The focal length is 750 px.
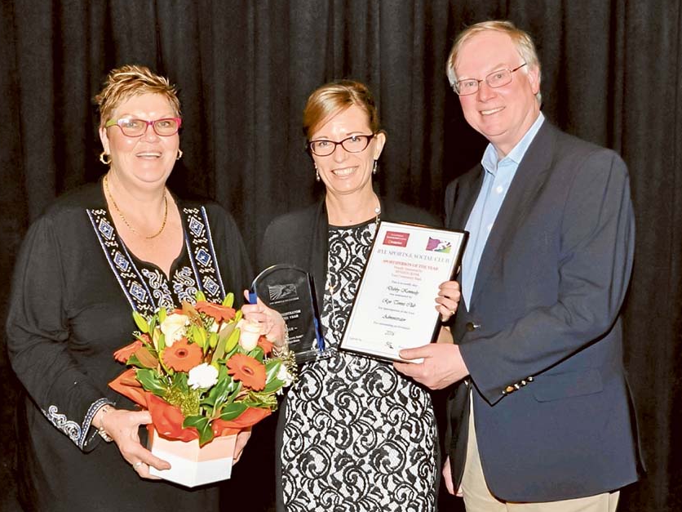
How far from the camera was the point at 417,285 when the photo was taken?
2368 millimetres

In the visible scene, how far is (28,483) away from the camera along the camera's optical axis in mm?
2362

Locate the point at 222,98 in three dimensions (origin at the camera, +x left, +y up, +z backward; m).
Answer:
(0.55, 0.73, -3.49)

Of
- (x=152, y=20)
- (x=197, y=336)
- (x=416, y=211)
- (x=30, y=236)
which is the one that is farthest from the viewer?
(x=152, y=20)

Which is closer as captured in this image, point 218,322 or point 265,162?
point 218,322

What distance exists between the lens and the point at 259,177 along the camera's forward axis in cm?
352

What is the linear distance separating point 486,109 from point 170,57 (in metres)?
1.69

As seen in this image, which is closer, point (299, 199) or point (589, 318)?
point (589, 318)

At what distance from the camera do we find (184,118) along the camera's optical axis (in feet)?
11.4

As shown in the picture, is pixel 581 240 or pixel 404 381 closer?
pixel 581 240

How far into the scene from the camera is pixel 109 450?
2305 mm

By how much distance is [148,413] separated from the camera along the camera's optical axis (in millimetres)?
2075

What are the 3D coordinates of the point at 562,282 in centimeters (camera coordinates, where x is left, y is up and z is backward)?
(-65, -8, -220)

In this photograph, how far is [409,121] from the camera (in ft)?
11.5

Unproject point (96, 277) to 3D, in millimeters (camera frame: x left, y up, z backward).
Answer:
(750, -65, -2296)

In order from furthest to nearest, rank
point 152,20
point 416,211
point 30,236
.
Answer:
point 152,20, point 416,211, point 30,236

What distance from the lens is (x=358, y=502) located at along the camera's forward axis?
2513mm

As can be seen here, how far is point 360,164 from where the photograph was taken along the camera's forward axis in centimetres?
262

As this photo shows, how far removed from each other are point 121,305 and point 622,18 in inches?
104

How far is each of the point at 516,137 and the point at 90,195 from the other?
138 centimetres

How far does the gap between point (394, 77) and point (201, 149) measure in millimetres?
957

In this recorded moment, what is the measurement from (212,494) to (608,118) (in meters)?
2.48

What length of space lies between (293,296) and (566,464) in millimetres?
987
